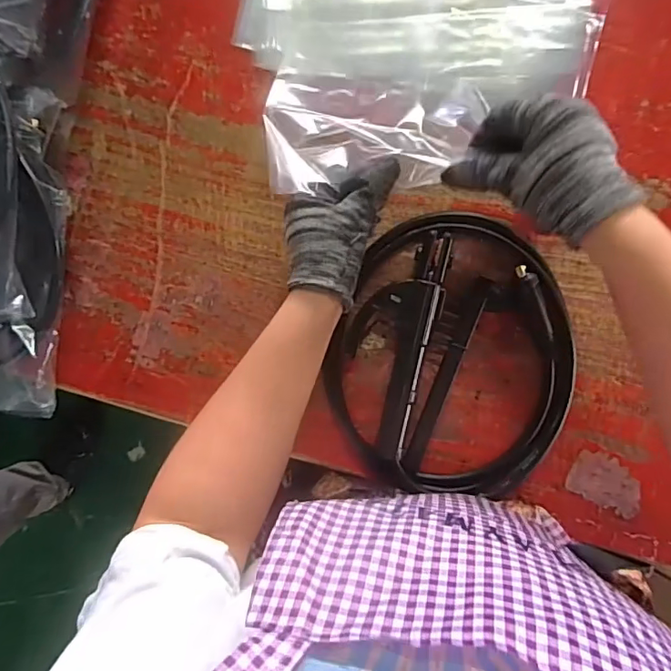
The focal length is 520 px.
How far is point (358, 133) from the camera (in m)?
0.392
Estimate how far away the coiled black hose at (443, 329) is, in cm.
45.6
